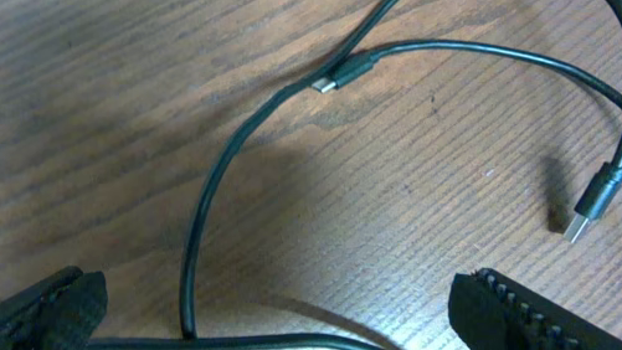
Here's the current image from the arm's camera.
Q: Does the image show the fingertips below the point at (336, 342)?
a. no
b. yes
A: a
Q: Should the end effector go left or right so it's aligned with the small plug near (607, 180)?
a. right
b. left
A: a
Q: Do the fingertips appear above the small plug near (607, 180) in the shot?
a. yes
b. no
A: b
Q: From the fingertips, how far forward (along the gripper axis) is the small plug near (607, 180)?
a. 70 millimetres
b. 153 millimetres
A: a
